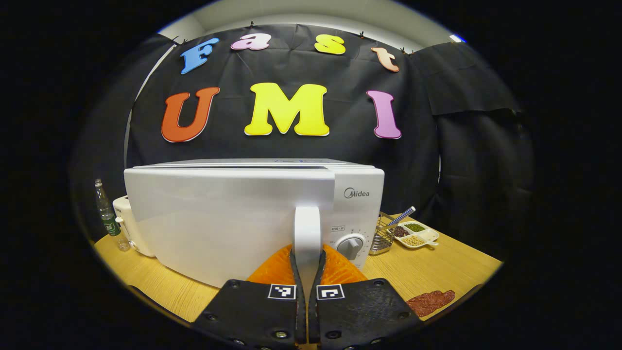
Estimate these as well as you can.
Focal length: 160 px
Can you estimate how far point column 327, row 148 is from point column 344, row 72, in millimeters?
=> 448
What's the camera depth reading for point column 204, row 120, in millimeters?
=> 482
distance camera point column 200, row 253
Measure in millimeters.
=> 131
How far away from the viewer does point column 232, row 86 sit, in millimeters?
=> 494
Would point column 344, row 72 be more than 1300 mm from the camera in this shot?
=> No.
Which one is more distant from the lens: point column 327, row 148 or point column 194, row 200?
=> point column 327, row 148
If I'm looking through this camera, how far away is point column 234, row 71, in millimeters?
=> 484
